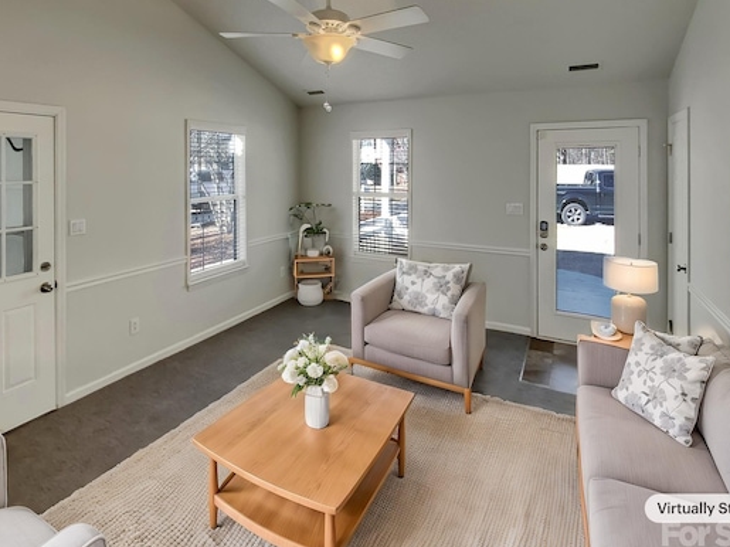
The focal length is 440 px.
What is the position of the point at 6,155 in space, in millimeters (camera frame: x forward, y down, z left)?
(2623, -730, 2208)

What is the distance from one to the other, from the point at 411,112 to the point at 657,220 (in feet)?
8.73

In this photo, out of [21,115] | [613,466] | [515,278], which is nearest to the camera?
[613,466]

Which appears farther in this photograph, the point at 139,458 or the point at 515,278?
the point at 515,278

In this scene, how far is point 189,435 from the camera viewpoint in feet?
8.84

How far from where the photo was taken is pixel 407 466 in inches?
96.0

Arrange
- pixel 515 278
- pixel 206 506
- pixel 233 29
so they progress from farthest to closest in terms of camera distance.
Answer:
pixel 515 278
pixel 233 29
pixel 206 506

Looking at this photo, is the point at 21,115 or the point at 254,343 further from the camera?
the point at 254,343

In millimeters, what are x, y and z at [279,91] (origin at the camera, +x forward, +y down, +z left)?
(5206, -2200, 1031)

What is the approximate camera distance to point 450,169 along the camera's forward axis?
4808 mm

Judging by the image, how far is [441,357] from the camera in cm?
305

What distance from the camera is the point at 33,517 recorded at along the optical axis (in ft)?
4.79

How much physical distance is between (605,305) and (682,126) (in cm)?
170

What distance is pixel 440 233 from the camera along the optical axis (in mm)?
4959

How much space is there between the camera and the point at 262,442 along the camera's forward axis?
1.95 metres

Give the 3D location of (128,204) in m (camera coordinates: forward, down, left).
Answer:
(3.44, -0.55, 1.90)

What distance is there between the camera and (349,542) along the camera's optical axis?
191cm

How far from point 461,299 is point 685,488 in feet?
5.83

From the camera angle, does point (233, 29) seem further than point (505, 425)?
Yes

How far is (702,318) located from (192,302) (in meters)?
4.03

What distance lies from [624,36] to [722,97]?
126 centimetres

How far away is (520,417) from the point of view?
2937mm

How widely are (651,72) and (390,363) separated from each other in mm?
3323
